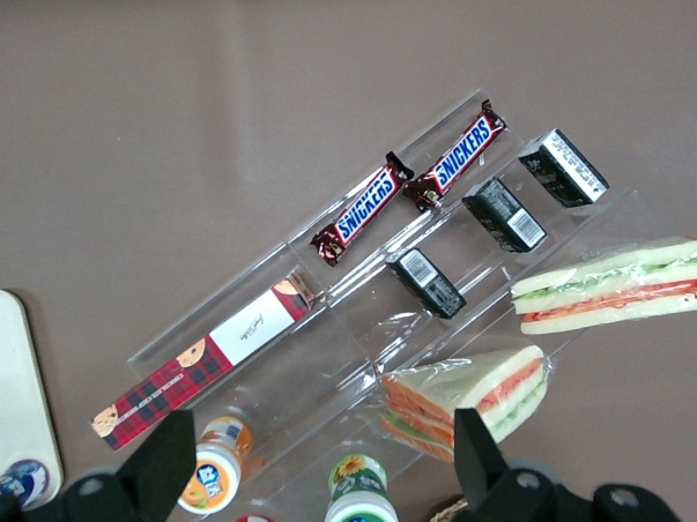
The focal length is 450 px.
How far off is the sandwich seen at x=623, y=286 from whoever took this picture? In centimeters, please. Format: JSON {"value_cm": 32.5}
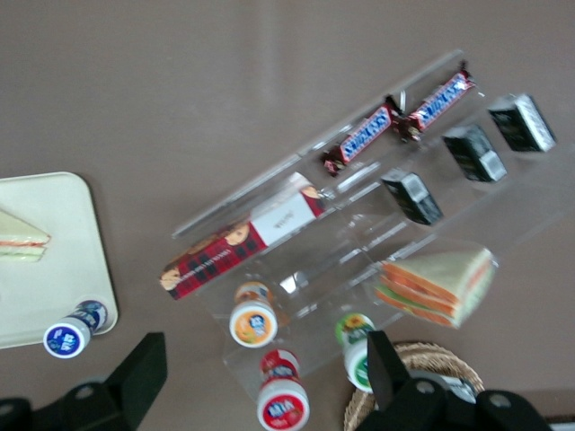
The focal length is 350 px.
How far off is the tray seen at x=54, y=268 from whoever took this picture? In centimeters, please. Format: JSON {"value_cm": 54.5}
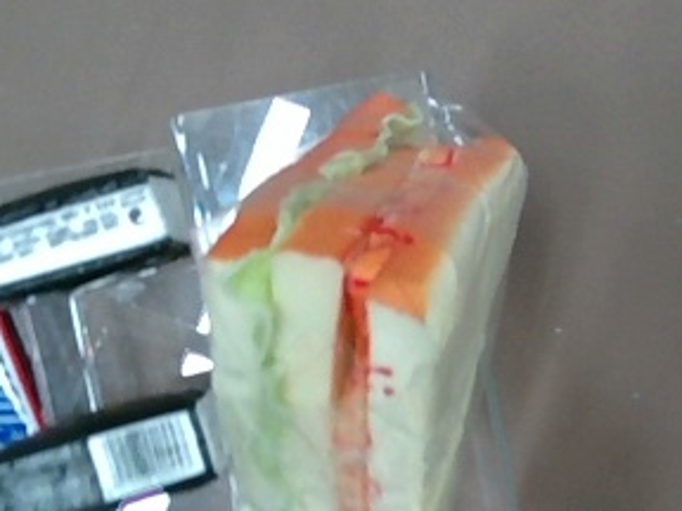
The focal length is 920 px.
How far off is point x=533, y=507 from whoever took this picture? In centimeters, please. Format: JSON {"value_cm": 41.2}
